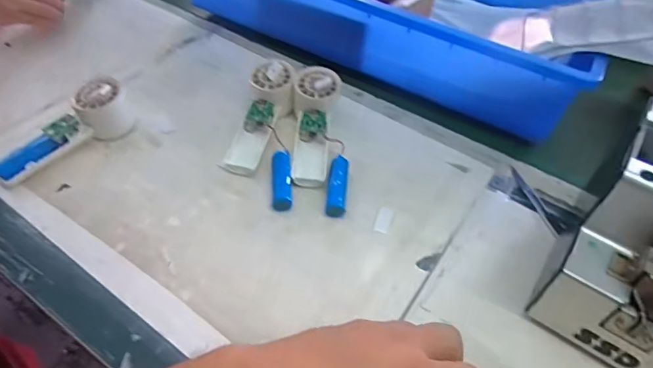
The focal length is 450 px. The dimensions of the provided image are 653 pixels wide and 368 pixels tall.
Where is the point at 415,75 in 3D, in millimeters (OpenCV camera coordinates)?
(120, -146, 609)

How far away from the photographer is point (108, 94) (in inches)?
19.50

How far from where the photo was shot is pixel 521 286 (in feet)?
1.405

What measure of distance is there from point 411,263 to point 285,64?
28.6cm

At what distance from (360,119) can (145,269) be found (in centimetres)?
30.8

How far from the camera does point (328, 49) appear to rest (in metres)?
0.640

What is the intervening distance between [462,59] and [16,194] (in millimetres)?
520

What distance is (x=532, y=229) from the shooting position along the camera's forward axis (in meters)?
0.475

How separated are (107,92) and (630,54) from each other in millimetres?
598

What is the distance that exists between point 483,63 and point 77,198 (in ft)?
1.577

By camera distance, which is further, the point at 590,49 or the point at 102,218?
the point at 590,49

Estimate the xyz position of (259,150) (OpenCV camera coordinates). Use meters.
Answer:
(-0.077, -0.038, 0.514)

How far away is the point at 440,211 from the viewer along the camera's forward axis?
1.599 feet

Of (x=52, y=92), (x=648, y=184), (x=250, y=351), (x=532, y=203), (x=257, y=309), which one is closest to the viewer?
(x=250, y=351)

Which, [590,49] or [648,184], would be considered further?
[590,49]

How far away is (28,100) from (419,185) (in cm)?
48.2

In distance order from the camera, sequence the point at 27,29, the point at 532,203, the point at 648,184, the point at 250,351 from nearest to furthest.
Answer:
the point at 250,351
the point at 648,184
the point at 532,203
the point at 27,29

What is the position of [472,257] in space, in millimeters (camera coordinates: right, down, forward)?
(146, 74, 450)

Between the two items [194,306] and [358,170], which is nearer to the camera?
[194,306]

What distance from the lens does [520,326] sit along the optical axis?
40.0cm

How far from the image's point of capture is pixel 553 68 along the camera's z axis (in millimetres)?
504

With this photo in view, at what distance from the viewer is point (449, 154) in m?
0.550

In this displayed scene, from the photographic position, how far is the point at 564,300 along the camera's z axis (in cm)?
38.4
